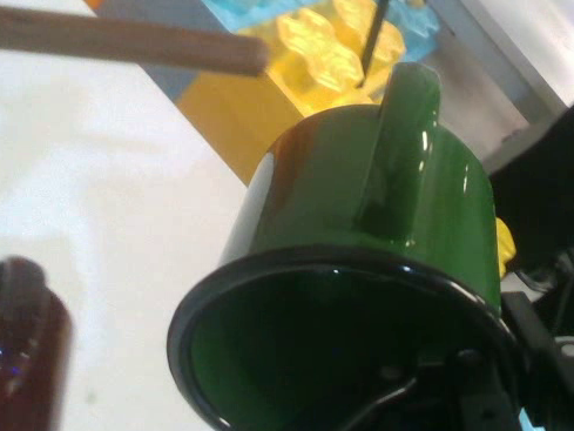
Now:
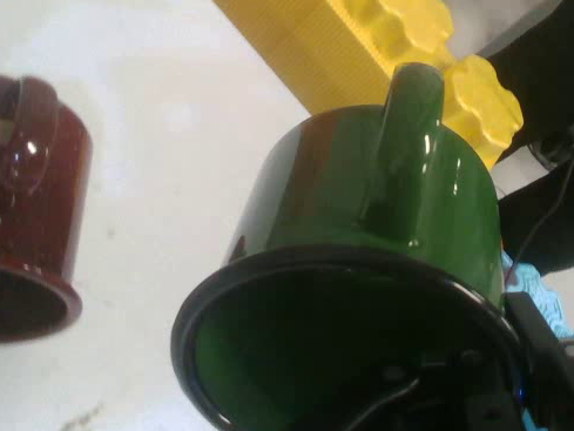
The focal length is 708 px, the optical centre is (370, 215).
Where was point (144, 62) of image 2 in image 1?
[135, 208]
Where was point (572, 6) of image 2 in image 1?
[557, 137]
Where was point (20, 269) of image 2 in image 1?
out of view
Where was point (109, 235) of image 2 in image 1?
[89, 401]
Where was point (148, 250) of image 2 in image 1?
[131, 416]
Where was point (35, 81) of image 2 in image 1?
[19, 261]
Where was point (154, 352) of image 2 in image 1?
out of view
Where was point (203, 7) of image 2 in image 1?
[197, 149]
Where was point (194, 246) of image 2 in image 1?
[181, 408]
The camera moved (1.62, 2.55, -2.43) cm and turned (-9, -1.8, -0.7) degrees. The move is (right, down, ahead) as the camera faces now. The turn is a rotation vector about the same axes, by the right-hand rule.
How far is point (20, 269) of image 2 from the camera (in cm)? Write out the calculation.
Same point in image 1: out of view, so can't triangulate
Depth by eye ≈ 25.3 cm
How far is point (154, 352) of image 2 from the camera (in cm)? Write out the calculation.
Same point in image 1: out of view, so can't triangulate
Depth by eye ≈ 42.5 cm
